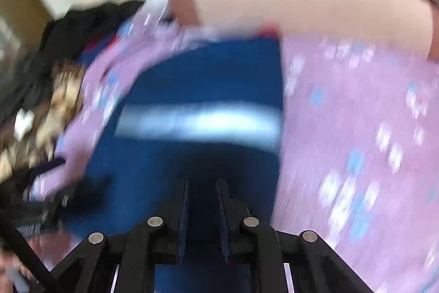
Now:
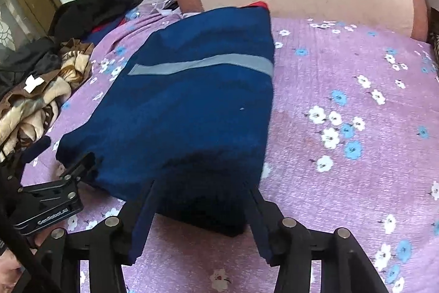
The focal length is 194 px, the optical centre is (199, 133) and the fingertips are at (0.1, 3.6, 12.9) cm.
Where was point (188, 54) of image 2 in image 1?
[185, 96]
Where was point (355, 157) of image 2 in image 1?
[360, 236]
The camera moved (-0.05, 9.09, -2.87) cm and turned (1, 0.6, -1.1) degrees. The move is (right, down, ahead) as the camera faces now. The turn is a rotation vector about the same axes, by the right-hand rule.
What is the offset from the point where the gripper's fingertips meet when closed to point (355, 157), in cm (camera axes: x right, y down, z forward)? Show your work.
Same point in image 1: (360, 236)
Lens distortion: too large to triangulate
Depth by eye ≈ 16.4 cm
Right of the camera ≈ 17.5 cm
Down from the camera ≈ 2.6 cm
From the fingertips = (right, down, depth) - fingertips = (17.5, 2.6, 16.4) - (0.1, 3.6, 12.9) = (17.4, -1.0, 3.5) cm
Between the fingers? no
